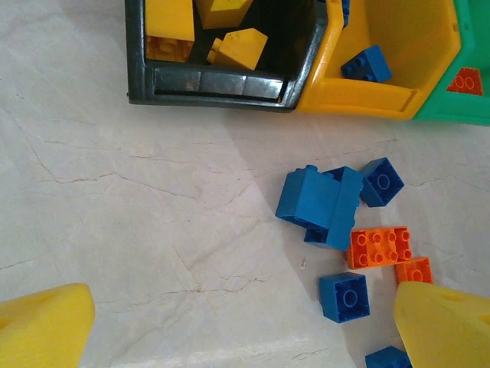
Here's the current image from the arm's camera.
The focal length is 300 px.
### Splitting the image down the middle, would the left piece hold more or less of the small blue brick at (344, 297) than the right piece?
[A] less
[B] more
A

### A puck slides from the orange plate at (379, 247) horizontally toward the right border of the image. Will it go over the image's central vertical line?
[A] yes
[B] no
B

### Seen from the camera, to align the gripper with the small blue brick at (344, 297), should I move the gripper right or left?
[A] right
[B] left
A

